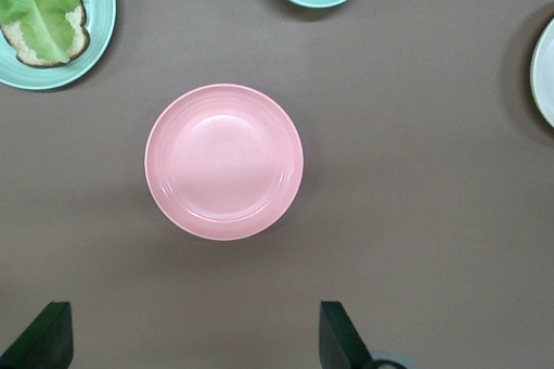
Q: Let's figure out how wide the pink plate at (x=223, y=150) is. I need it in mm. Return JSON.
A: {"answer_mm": 197}
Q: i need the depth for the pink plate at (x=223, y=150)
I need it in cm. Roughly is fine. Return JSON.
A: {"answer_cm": 55}
